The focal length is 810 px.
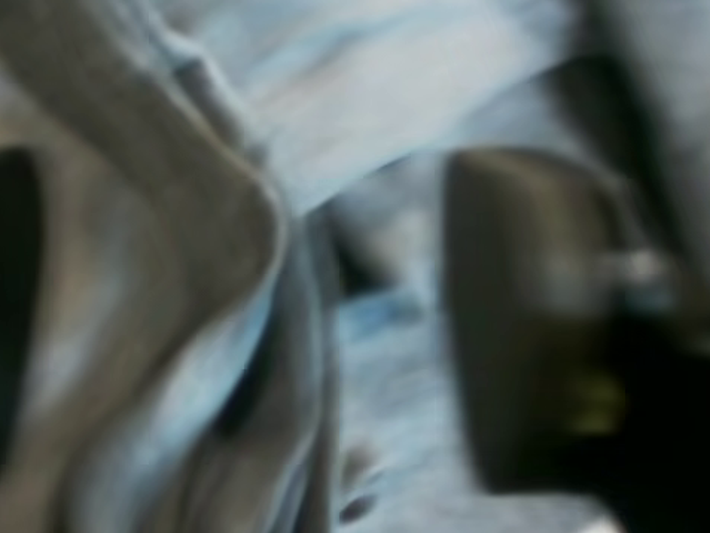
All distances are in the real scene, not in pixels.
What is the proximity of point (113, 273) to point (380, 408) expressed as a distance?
0.074 meters

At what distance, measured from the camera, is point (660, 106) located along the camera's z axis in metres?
0.207

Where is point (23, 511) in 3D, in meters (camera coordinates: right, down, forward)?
(-0.058, 0.043, 0.136)

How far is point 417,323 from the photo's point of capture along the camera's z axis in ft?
0.598

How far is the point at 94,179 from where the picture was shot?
5.56 inches

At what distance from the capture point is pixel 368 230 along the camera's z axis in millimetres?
159

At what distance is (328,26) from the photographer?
0.153m

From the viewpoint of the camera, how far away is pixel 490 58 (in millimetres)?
182

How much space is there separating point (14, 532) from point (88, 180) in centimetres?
6.3

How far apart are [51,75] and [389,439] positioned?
0.112 m

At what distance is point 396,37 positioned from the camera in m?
0.162

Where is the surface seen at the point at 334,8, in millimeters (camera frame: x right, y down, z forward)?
(-4, -49, 154)

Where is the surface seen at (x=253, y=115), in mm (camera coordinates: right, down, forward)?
(-19, -27, 144)

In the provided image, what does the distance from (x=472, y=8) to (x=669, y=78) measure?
0.056 meters

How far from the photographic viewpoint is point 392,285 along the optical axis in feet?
0.547

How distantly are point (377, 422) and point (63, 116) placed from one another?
0.324ft

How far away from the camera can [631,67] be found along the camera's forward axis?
206 mm
